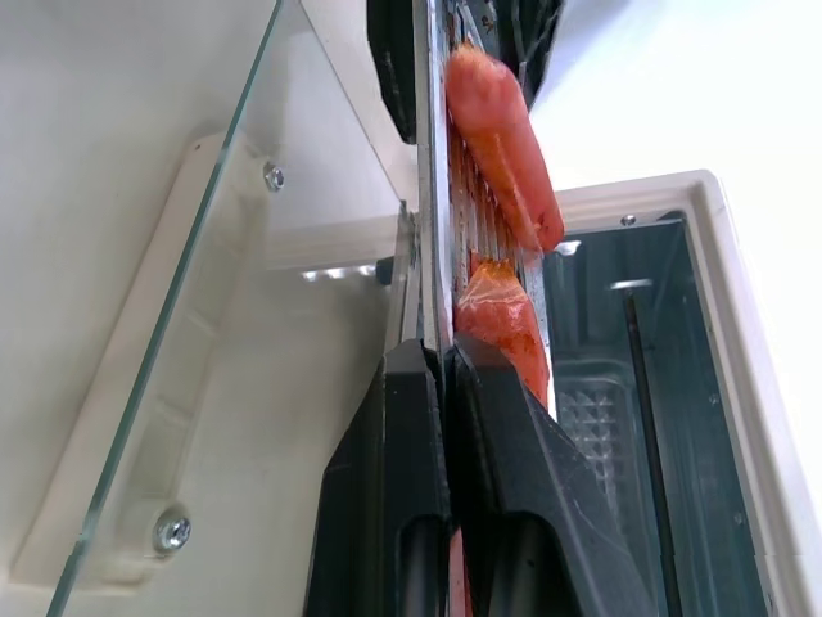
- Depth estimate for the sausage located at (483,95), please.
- approx. 11.7 cm
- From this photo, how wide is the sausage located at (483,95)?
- approx. 1.8 cm
